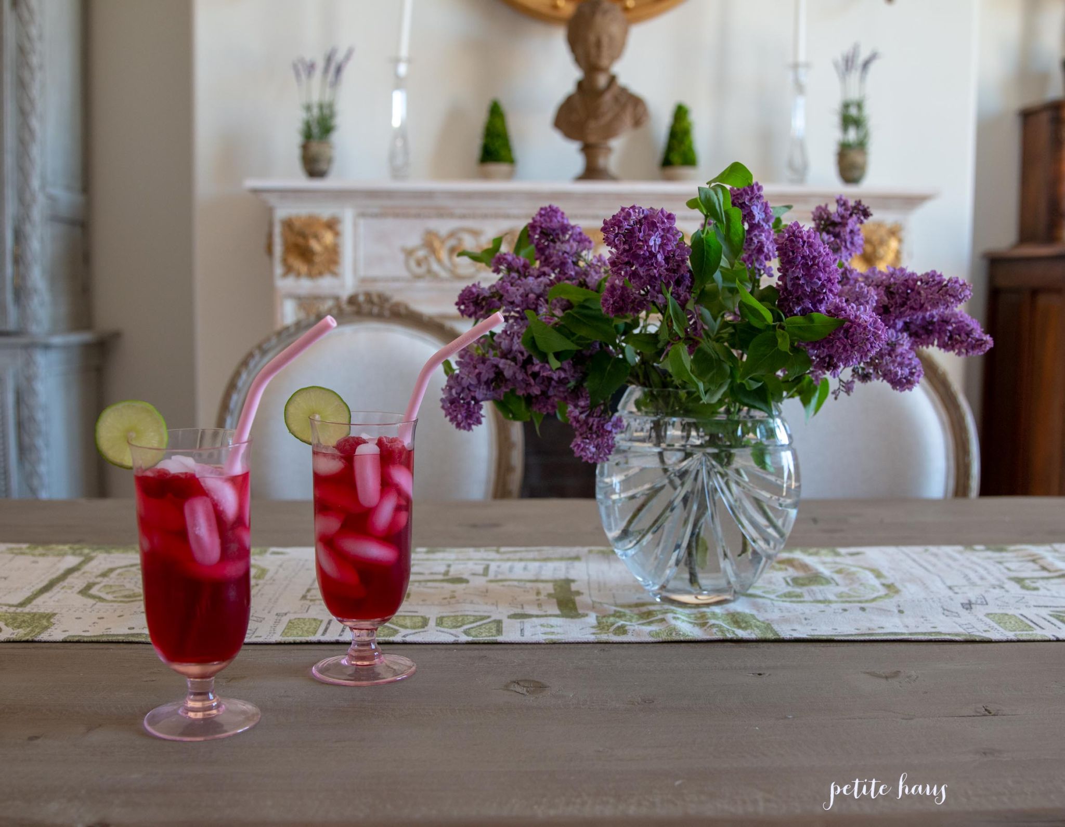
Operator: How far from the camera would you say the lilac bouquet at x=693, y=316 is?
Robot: Roughly 112.8 cm.
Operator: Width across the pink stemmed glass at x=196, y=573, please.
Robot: Close to 6.8 cm.
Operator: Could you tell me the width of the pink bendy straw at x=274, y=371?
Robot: Around 0.9 cm, I'd say.
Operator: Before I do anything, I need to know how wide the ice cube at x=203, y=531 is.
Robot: About 1.8 cm across.
